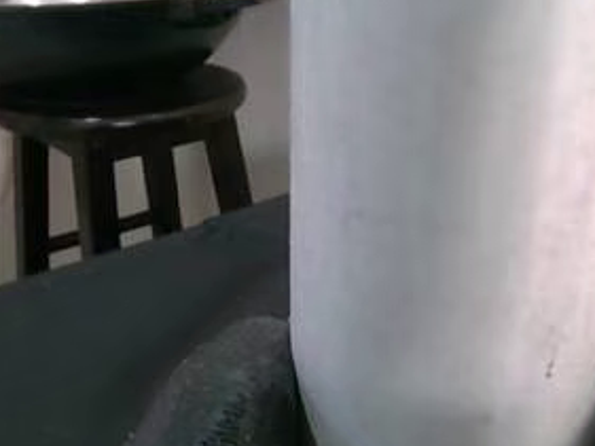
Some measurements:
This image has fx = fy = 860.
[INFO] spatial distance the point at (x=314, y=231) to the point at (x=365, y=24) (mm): 18
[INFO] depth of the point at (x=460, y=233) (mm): 63
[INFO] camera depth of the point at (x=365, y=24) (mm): 62
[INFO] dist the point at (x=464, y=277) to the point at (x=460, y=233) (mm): 4
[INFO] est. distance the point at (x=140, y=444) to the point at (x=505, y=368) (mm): 31
